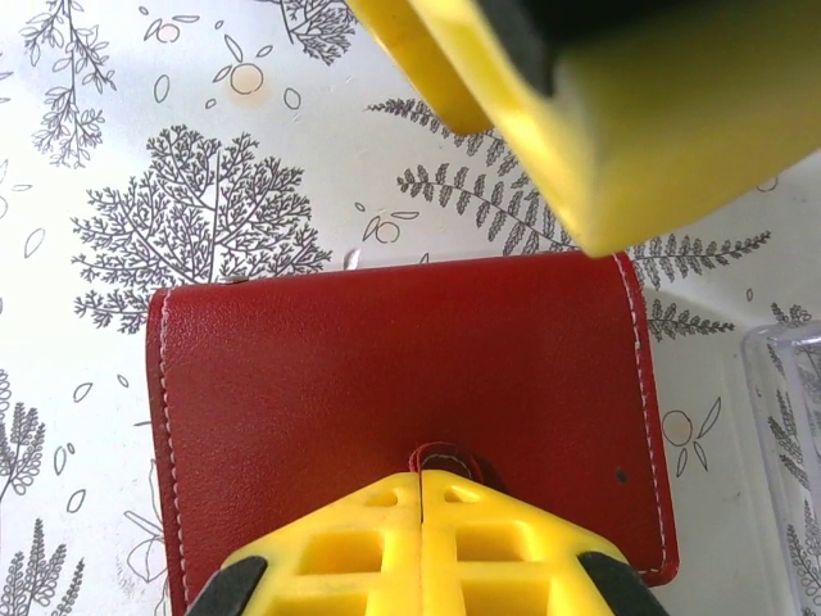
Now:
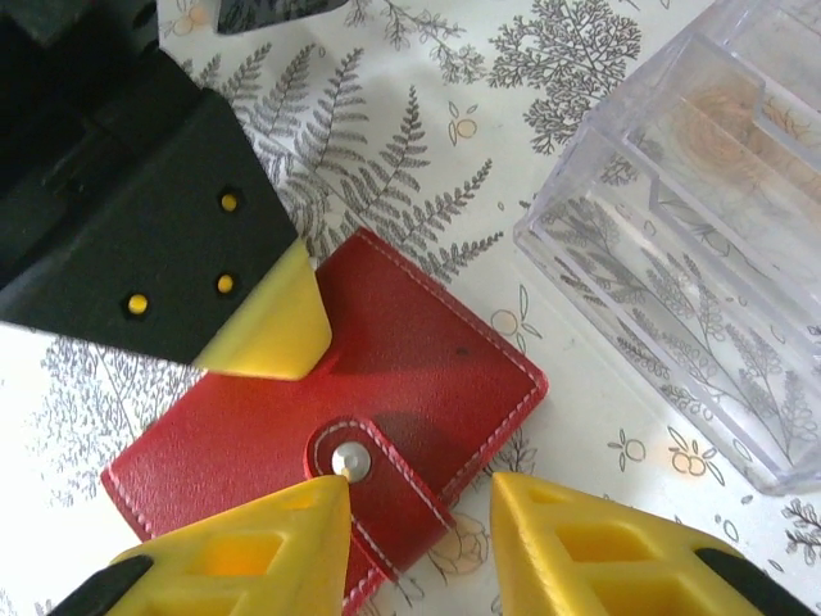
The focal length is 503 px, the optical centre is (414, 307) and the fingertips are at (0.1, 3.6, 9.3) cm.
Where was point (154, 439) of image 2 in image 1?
[234, 301]
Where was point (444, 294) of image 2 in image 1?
[648, 377]
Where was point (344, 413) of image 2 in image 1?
[463, 447]
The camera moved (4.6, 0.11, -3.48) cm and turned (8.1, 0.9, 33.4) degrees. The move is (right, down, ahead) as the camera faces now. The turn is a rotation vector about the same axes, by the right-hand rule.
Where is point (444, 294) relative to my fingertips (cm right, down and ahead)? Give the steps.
Match in image 1: (648, 377)
Lens distortion: small
With the camera's turn undone = (648, 377) rotated by (-8.1, -0.9, -33.4) degrees = (661, 306)
Shift in x = 661 - 444 = 217 px
Pixels from centre = 661 - 414 = 247 px
Depth = (focal length * move right - pixels from centre * move ahead) / shift = (503 * 4.6 - 247 * (-3.48)) / 217 = (2313.8 - (-859.56)) / 217 = 3173.36 / 217 = 14.6 cm
Right of the camera = (x - centre x) * depth / focal length = (444 - 414) * 14.6 / 503 = 0.9 cm
Down from the camera = (y - centre y) * depth / focal length = (294 - 307) * 14.6 / 503 = -0.4 cm
Offset = (right, down, depth) - fingertips = (0.9, -0.4, 14.6) - (0.1, 3.6, 9.3) = (0.8, -4.0, 5.3) cm
Would closing now pinch that exact spot? no
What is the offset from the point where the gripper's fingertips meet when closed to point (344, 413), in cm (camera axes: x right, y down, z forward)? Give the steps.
Match in image 1: (463, 447)
Lens distortion: small
With the camera's turn undone = (463, 447) rotated by (-8.1, -0.9, -33.4) degrees = (550, 472)
Shift in x = 550 - 344 = 206 px
Pixels from centre = 550 - 414 = 136 px
Depth = (focal length * move right - pixels from centre * move ahead) / shift = (503 * 4.6 - 136 * (-3.48)) / 206 = (2313.8 - (-473.28)) / 206 = 2787.08 / 206 = 13.5 cm
Right of the camera = (x - centre x) * depth / focal length = (344 - 414) * 13.5 / 503 = -1.9 cm
Down from the camera = (y - centre y) * depth / focal length = (413 - 307) * 13.5 / 503 = 2.8 cm
Offset = (right, down, depth) - fingertips = (-1.9, 2.8, 13.5) - (0.1, 3.6, 9.3) = (-2.0, -0.8, 4.2) cm
Would closing now pinch that exact spot? no
